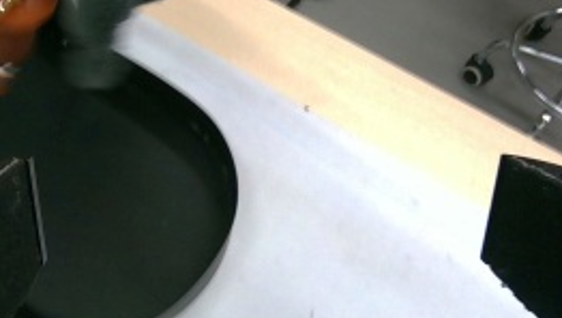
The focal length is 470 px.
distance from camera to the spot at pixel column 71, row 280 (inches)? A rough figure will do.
9 inches.

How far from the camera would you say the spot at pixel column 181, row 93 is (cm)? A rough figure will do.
26 centimeters.

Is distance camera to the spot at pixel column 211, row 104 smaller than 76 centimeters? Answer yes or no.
Yes.

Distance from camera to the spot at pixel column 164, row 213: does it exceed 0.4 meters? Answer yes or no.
No.

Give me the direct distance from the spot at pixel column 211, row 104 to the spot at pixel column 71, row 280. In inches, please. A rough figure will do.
5 inches.

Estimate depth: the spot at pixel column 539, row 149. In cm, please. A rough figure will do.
35 centimeters.

